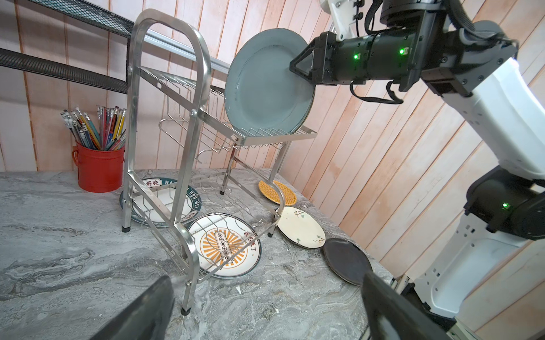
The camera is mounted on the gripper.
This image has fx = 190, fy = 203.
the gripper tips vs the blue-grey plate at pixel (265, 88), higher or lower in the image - Lower
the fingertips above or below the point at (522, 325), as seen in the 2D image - Above
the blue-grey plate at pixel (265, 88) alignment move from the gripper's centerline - Right by 0 centimetres; up by 6 centimetres
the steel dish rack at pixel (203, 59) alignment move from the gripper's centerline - Left by 7 centimetres; up by 10 centimetres
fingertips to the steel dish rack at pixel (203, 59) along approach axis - 20 centimetres
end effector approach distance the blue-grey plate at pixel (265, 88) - 34 centimetres
